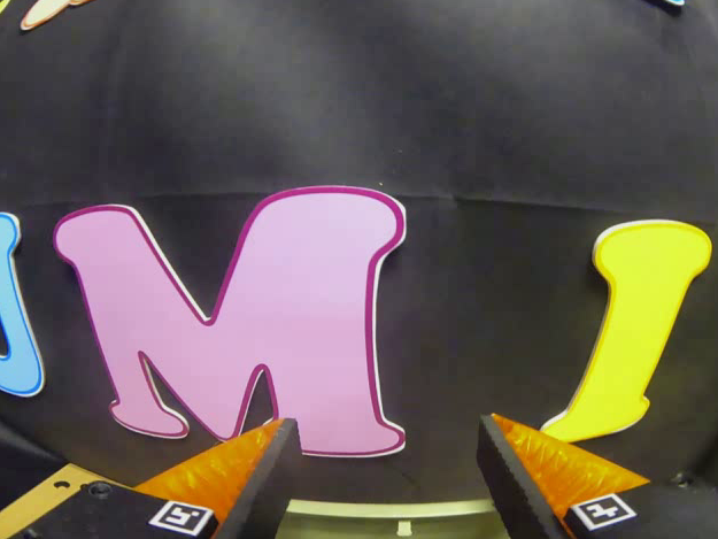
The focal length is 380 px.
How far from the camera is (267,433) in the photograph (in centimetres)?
12.9

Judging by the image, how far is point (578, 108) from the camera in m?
0.243

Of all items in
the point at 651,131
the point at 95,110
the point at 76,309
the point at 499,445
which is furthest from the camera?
the point at 76,309

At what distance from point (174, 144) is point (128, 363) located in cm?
25.6

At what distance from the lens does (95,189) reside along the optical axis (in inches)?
11.01

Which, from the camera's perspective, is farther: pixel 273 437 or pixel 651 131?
pixel 651 131

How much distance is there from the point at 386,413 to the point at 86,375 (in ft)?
1.178

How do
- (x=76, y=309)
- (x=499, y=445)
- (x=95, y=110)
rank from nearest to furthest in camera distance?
(x=499, y=445) → (x=95, y=110) → (x=76, y=309)

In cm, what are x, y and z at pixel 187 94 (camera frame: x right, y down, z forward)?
(-15.0, -16.9, 25.9)

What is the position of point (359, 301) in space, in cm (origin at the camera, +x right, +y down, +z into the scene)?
(0.0, 2.9, 29.2)

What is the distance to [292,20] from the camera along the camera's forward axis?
242 mm

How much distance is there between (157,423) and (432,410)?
0.314 m

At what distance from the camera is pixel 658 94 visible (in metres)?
0.230

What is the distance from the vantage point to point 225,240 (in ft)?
0.938

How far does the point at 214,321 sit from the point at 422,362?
0.186 m

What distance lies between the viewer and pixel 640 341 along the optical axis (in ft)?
0.961

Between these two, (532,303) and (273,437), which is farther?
(532,303)

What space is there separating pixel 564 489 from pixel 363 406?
0.869 feet

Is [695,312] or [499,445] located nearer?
[499,445]

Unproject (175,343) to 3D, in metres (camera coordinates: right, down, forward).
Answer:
(-0.175, 0.079, 0.314)

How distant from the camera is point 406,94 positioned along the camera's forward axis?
25.2 centimetres

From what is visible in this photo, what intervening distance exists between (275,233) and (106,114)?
0.749 ft

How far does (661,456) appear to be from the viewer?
1.161 ft
